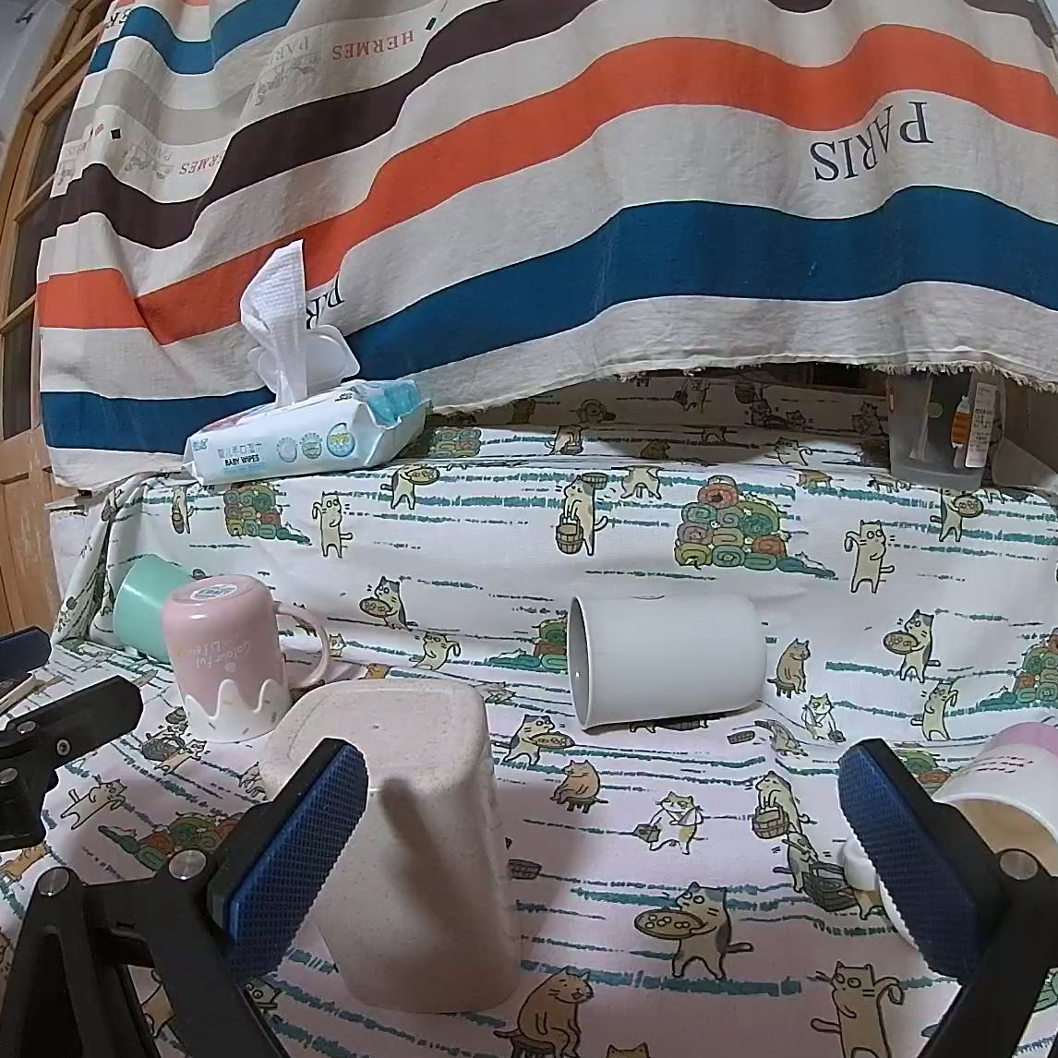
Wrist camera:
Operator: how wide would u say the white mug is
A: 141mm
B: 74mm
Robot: B
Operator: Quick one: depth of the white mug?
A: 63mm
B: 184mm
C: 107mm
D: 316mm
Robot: D
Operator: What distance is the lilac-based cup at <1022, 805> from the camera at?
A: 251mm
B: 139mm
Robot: B
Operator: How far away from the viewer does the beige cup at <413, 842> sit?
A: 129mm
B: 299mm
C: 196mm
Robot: A
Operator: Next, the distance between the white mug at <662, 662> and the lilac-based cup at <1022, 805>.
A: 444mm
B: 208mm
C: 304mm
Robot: B
